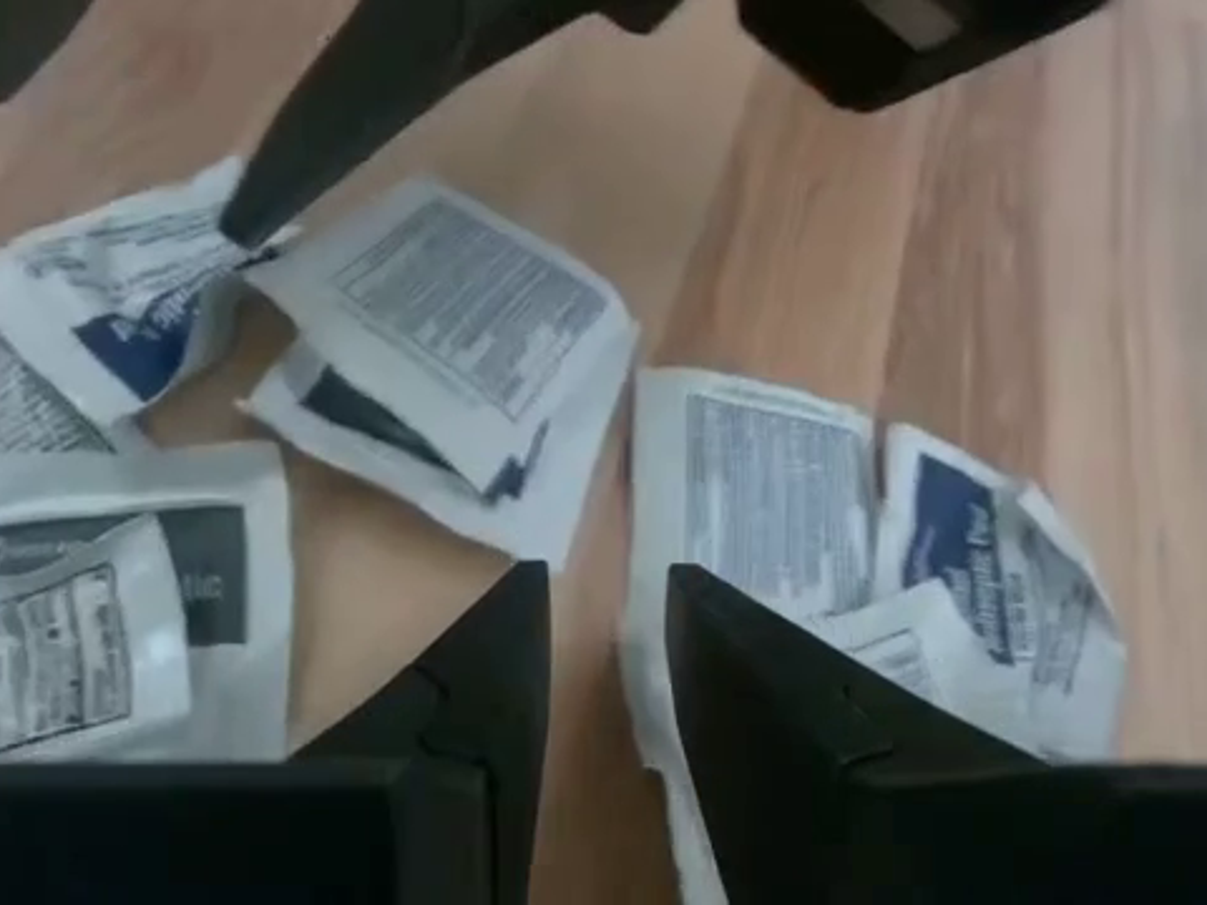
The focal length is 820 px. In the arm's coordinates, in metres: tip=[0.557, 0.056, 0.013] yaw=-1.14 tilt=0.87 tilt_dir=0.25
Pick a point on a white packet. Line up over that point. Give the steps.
White packet: at (733, 504)
Spot straight below the gripper: (580, 625)
Offset right in the image ~ 0.025 m
Offset up in the image ~ 0.021 m
Image right, in the arm's axes = (cos(yaw), sin(yaw)) = (cos(-1.14), sin(-1.14)) = (0.418, -0.909)
Image up, in the arm's axes = (-sin(yaw), cos(yaw)) = (0.909, 0.418)
Move = offset right * image right + offset up * image up = 0.025 * (0.418, -0.909) + 0.021 * (0.909, 0.418) = (0.030, -0.014) m
Goal = tip + move = (0.557, 0.056) + (0.030, -0.014) = (0.587, 0.042) m
Distance to move = sqrt(0.030**2 + (-0.014)**2) = 0.033 m
Lined up already (within 0.02 m)? 0.033 >= 0.02, so no
